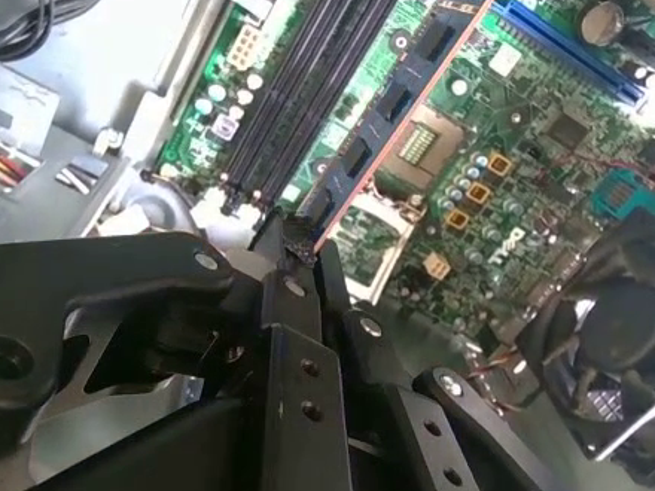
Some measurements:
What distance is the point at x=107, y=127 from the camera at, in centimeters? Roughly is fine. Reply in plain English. From the viewpoint of this photo, the point at x=107, y=127 is 32 centimetres away.
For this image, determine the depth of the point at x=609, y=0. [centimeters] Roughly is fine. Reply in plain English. The range from the camera to the point at x=609, y=0 is 30 centimetres.
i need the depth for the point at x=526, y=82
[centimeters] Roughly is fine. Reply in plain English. From where the picture was taken, the point at x=526, y=82 is about 32 centimetres away.
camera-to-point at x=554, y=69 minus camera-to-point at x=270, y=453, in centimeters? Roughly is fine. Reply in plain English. From the viewpoint, the point at x=554, y=69 is farther than the point at x=270, y=453 by approximately 25 centimetres.
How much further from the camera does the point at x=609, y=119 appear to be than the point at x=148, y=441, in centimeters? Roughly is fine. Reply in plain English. The offset in depth of the point at x=609, y=119 relative to the point at x=148, y=441 is 26 centimetres.
